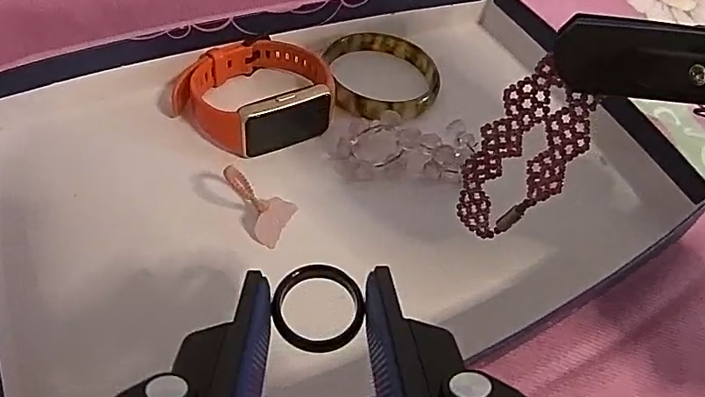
Mirror this picture across its horizontal midline: is the shallow white tray seen at (107, 242) now right or left of centre? Return JSON. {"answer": "left"}
Cropping away the half of the image without the part of the shallow white tray seen at (107, 242), which half would be kept, right or left? Return JSON. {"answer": "left"}
